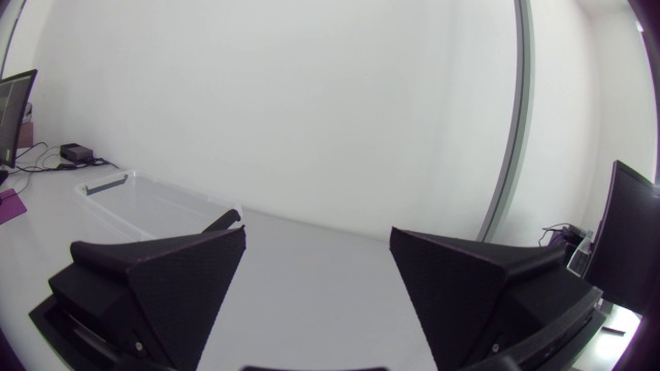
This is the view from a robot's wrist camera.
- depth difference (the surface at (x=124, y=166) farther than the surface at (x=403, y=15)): 14 cm
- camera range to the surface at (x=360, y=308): 43 cm
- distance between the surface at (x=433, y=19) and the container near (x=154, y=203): 103 cm
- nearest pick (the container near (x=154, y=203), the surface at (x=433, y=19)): the container near (x=154, y=203)
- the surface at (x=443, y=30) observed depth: 66 cm
